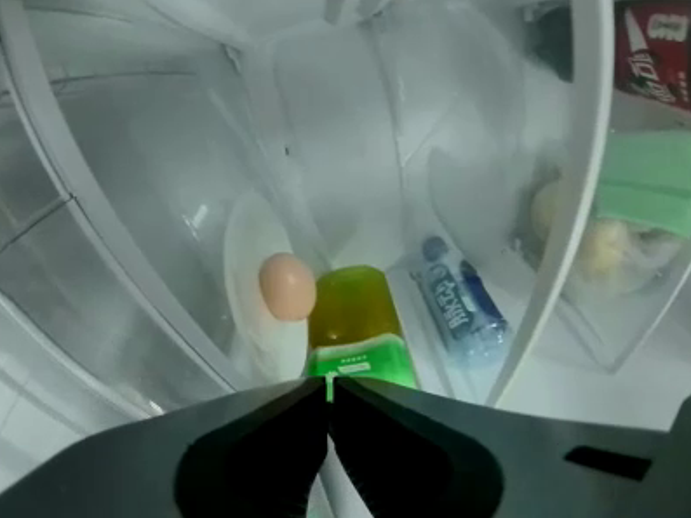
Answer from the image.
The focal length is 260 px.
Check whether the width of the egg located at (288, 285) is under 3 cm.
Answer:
Nope
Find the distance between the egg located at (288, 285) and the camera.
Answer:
Estimated at 19.4 cm.
